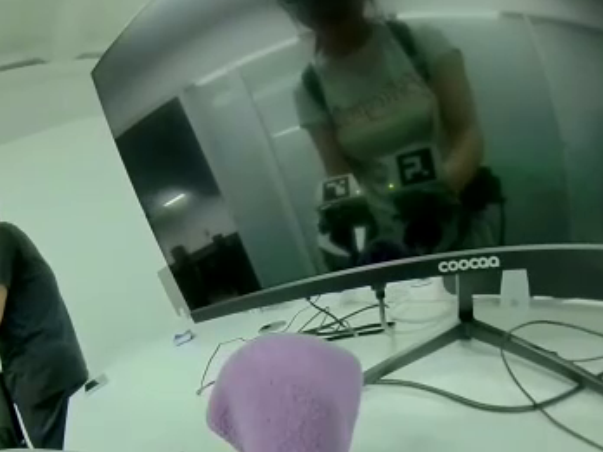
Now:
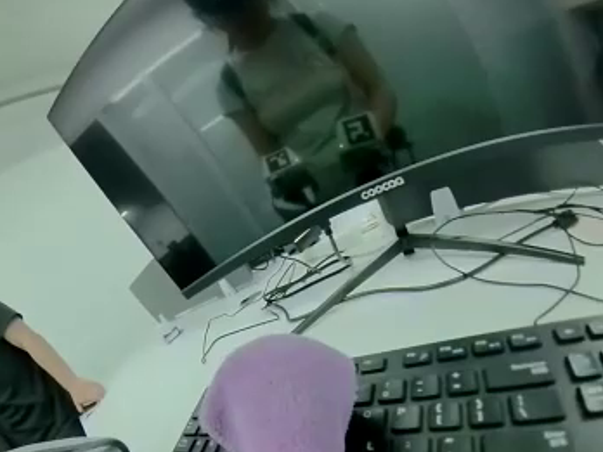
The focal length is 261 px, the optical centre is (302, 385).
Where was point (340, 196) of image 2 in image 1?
[409, 259]
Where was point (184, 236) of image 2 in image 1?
[206, 253]
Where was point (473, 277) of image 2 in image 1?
[544, 413]
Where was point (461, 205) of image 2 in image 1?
[534, 291]
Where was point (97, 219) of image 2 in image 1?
hidden
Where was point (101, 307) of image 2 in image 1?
[127, 283]
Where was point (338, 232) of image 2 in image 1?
hidden
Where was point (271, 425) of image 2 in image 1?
moved
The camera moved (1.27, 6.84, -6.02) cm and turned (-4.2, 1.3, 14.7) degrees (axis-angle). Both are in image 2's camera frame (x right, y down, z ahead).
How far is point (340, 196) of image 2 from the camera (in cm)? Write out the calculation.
Same point in image 1: (409, 259)
Lens distortion: too large to triangulate
Depth ~ 23.7 cm
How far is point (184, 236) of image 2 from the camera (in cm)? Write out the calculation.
Same point in image 1: (206, 253)
Lens distortion: too large to triangulate
Depth ~ 30.1 cm
